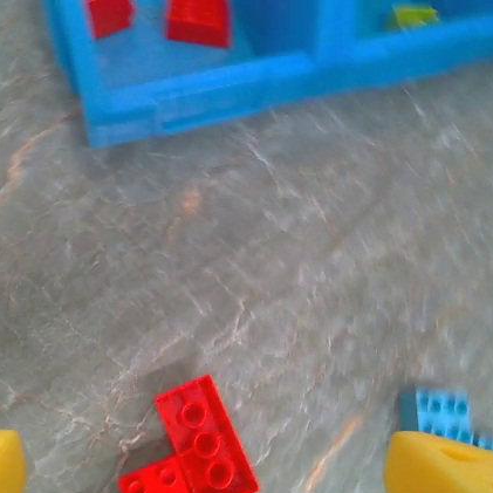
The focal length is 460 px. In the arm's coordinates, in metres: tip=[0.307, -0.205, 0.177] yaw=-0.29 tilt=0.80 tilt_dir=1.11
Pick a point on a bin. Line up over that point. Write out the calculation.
Bin: at (216, 100)
Spot straight below the gripper: (155, 446)
Offset right in the image ≈ 0.029 m
Offset up in the image ≈ 0.194 m
Image right, in the arm's axes = (cos(yaw), sin(yaw)) = (cos(-0.29), sin(-0.29)) = (0.958, -0.286)
Image up, in the arm's axes = (-sin(yaw), cos(yaw)) = (0.286, 0.958)
Move = offset right · image right + offset up · image up = 0.029 · (0.958, -0.286) + 0.194 · (0.286, 0.958) = (0.083, 0.178) m
Goal = tip + move = (0.307, -0.205) + (0.083, 0.178) = (0.390, -0.027) m
Length of the move = √(0.083² + 0.178²) = 0.196 m
Lined up to begin with (within 0.02 m)? 0.196 ≥ 0.02, so no
